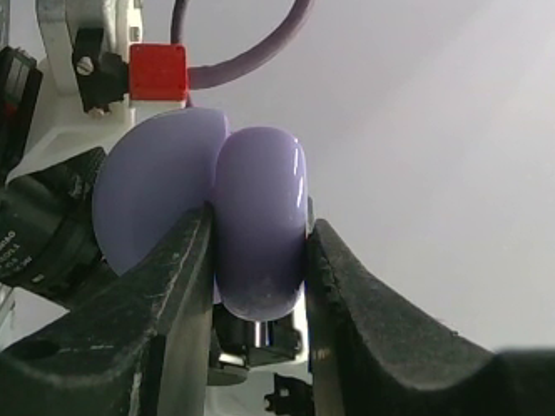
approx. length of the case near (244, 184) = 0.04 m
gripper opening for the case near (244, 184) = 0.02 m
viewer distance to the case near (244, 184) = 0.13 m
